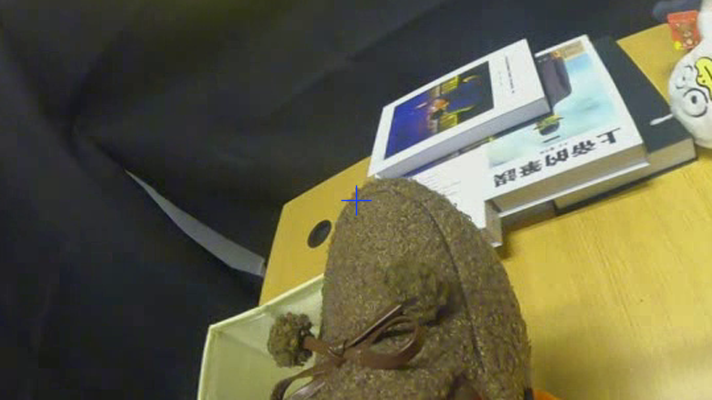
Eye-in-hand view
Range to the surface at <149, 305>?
92.8 centimeters
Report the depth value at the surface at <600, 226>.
36.3 centimeters
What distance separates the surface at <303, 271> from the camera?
70.1 centimeters
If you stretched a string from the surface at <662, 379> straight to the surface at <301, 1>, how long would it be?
77.4 centimeters
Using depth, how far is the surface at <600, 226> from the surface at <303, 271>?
47.7 centimeters
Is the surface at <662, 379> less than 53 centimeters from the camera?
yep
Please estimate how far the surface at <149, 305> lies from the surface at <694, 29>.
115.1 centimeters
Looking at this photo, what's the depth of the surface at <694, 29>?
32.5 centimeters
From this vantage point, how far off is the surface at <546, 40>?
65.1 centimeters
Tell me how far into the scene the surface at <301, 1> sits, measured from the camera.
67.6 centimeters
